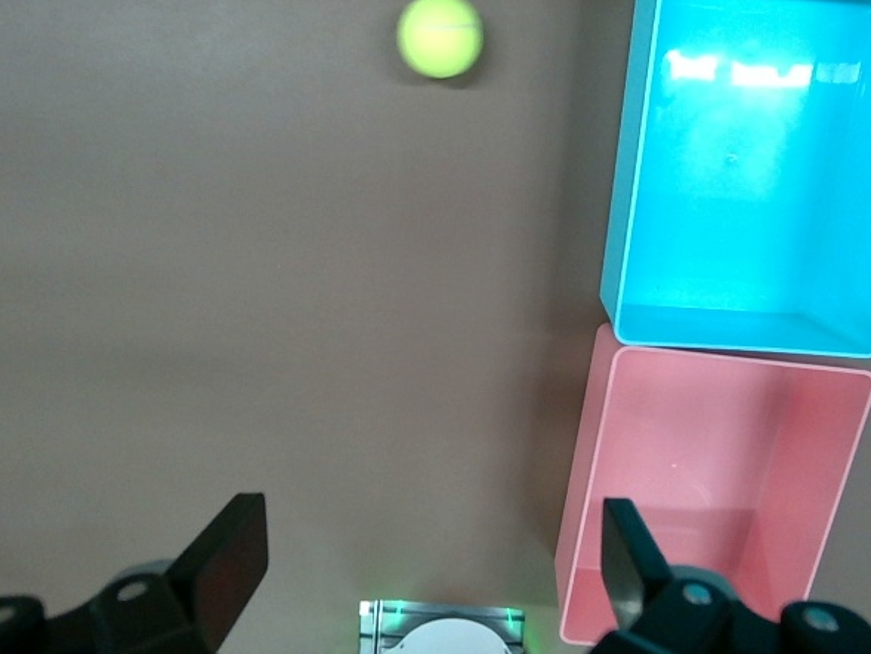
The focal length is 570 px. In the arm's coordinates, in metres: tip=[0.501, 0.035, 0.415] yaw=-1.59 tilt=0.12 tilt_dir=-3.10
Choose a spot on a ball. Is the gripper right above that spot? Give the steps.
Ball: at (442, 34)
Spot straight below the gripper: (458, 263)
Error right in the picture ≈ -0.009 m
Error up in the picture ≈ 0.204 m
Picture right, in the arm's axes = (cos(yaw), sin(yaw)) = (cos(-1.59), sin(-1.59)) = (-0.019, -1.000)
Picture up, in the arm's axes = (-sin(yaw), cos(yaw)) = (1.000, -0.019)
Move = error right × picture right + error up × picture up = -0.009 × (-0.019, -1.000) + 0.204 × (1.000, -0.019) = (0.204, 0.005) m
Target = tip + move = (0.501, 0.035) + (0.204, 0.005) = (0.705, 0.040) m
Length of the move = √(0.204² + 0.005²) = 0.204 m
Lined up (within 0.02 m)? 0.204 ≥ 0.02, so no
